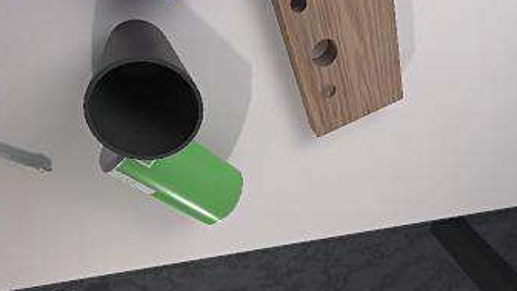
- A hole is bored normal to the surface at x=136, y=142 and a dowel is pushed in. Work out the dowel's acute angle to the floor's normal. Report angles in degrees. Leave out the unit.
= 84
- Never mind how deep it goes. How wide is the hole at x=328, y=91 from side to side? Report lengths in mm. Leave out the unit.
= 16
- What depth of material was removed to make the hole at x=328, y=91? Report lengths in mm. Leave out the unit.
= 5
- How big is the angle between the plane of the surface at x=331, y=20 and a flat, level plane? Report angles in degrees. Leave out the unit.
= 0
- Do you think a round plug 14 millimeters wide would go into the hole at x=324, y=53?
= Yes.
